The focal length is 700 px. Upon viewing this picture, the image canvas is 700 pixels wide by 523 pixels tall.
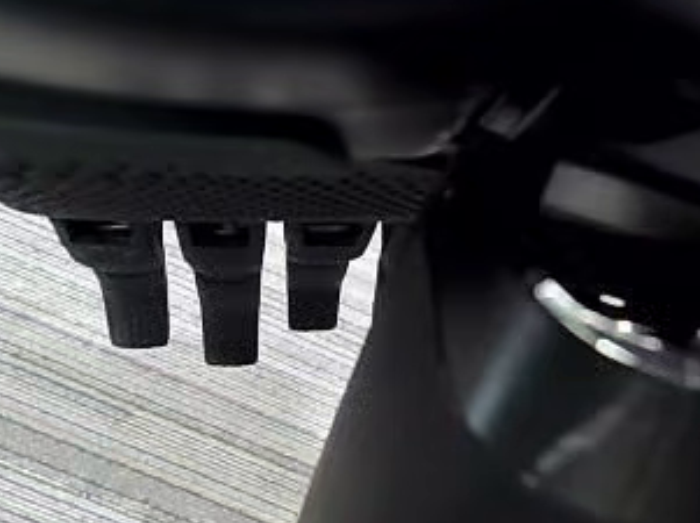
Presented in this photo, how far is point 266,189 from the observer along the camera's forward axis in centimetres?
6.5

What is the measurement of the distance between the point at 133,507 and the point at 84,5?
51.7 cm

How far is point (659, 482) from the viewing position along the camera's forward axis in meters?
0.046

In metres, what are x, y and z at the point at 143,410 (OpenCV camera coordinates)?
(-0.157, 0.113, 0.528)

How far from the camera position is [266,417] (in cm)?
54.9

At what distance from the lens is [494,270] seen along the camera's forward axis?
51mm

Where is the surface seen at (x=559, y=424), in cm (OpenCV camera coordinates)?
(1.4, 1.1, 4.7)

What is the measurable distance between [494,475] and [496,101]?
0.088 feet

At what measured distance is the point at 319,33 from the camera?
0.047 metres

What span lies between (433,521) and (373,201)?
0.028m

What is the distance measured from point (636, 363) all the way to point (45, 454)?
1.741 ft

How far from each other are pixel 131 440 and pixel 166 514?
0.061 meters

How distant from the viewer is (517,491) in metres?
0.049

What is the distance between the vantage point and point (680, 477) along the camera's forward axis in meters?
0.046

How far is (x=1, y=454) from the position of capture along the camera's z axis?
1.617 ft

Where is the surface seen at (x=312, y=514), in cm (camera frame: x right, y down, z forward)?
(-0.4, 2.7, 7.4)

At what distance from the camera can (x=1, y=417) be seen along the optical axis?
19.75 inches

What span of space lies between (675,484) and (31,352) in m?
0.546
